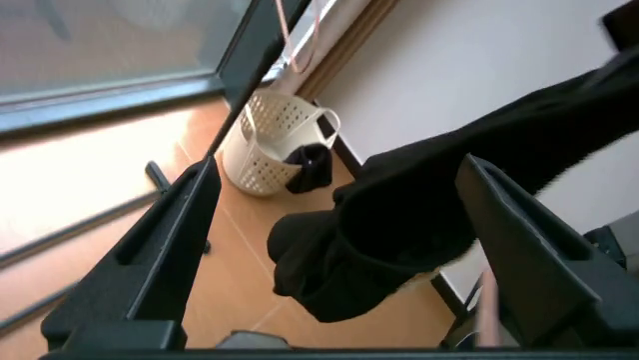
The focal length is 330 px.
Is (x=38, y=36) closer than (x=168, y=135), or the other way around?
(x=38, y=36)

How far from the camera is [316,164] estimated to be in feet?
4.358

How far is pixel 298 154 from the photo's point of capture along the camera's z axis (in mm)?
1355

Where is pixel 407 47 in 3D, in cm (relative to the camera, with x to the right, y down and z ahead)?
(45.4, -62.0, 156.4)

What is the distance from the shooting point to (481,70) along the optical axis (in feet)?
4.520

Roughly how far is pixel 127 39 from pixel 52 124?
38.7 cm

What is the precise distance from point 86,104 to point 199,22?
532 millimetres

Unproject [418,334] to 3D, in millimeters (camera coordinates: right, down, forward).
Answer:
(510, 765, 1554)

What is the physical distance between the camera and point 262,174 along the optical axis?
4.183 feet

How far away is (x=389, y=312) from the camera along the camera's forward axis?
4.995ft

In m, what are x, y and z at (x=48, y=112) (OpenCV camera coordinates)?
(-0.891, -0.213, 1.091)

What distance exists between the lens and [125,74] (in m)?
1.289

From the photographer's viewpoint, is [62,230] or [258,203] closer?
[62,230]

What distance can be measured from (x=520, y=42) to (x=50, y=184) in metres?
1.750

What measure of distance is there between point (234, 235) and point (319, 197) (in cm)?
51.6

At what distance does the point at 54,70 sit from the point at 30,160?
0.308m

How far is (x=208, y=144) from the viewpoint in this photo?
143.5 cm

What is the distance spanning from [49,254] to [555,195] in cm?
182.0

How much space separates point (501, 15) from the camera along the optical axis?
1.282 metres

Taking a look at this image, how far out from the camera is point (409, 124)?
1646 millimetres

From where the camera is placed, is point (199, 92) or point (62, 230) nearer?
point (62, 230)
